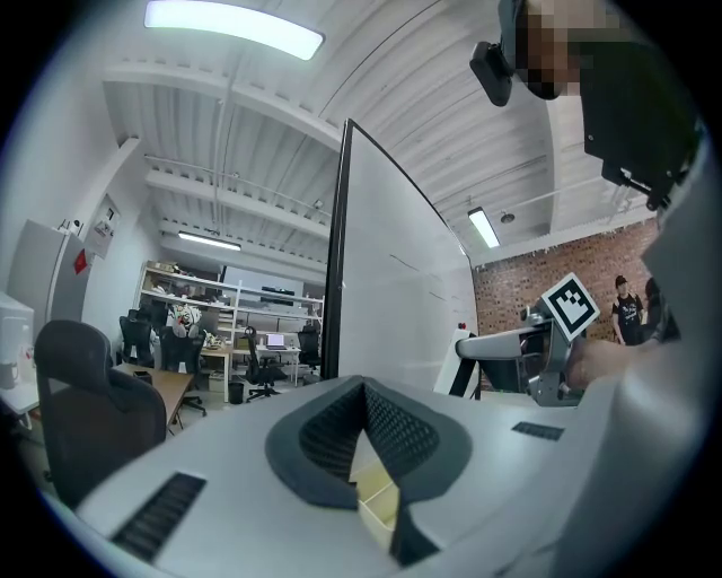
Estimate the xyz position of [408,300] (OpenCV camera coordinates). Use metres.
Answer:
(0.109, 0.030, 0.386)

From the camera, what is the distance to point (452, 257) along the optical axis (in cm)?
78.6

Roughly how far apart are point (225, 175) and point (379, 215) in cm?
268.5

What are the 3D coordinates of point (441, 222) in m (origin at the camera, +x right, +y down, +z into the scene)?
(0.393, -0.320, 0.765)

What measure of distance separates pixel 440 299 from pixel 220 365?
3902mm

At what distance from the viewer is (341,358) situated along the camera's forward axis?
0.743 ft

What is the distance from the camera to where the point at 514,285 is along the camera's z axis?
9.147 feet

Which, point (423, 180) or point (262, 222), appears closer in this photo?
point (423, 180)

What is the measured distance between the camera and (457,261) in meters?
0.861

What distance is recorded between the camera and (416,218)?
523 millimetres

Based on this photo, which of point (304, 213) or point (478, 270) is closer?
point (304, 213)

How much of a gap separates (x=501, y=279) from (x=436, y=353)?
375.3 centimetres

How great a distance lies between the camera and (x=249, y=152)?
1.482 m

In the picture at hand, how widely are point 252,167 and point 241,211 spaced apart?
1.111m

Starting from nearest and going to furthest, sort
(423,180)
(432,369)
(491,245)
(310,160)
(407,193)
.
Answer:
(432,369), (407,193), (310,160), (423,180), (491,245)

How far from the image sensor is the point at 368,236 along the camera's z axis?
31.7 cm

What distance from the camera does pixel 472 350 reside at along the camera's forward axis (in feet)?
0.564

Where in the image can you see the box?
(378, 504)
